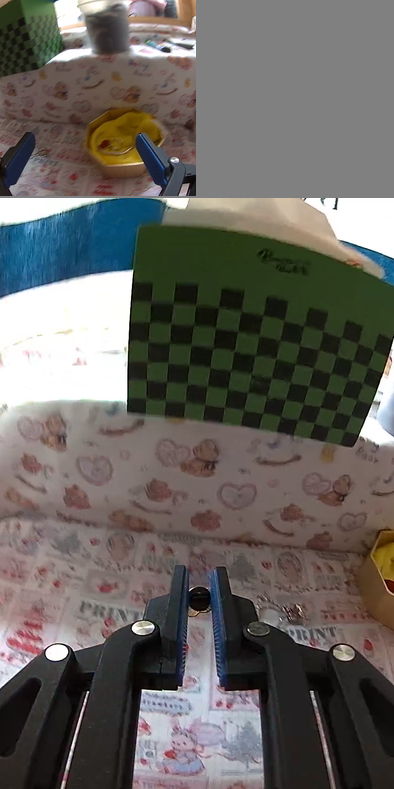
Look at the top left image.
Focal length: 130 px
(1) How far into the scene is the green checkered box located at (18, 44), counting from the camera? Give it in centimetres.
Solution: 16.4 centimetres
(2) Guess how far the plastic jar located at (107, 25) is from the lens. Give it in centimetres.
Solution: 17.7 centimetres
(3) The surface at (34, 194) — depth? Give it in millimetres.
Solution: 135 millimetres
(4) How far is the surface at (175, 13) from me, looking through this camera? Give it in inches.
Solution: 10.2 inches
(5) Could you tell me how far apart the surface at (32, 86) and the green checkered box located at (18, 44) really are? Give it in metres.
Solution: 0.094 metres
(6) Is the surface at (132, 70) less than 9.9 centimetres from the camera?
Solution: no
